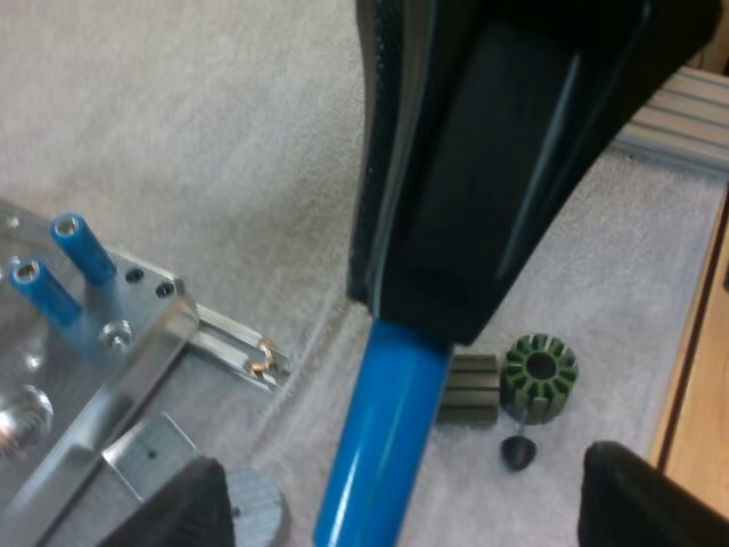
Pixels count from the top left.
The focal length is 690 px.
Question: Suppose the image is mirrored top-to-bottom; is the glossy bright blue cylinder at (31, 278) then positioned lower in it than the round grey disc at (259, 507)?
A: no
B: yes
Answer: B

Question: If a scanner bar swept this photo starting at its right side, which would it pass over later, the glossy bright blue cylinder at (31, 278) or the round grey disc at (259, 507)?
A: the round grey disc
B: the glossy bright blue cylinder
Answer: B

Question: To widen the gap between the round grey disc at (259, 507) and the glossy bright blue cylinder at (31, 278), which way in the picture should the round grey disc at (259, 507) be slid, right or left?
A: right
B: left
Answer: A

Question: Reading the photo as a north-up map, which of the glossy bright blue cylinder at (31, 278) or the round grey disc at (259, 507) would you reach first when walking in from its northern edge?
A: the round grey disc
B: the glossy bright blue cylinder
Answer: B

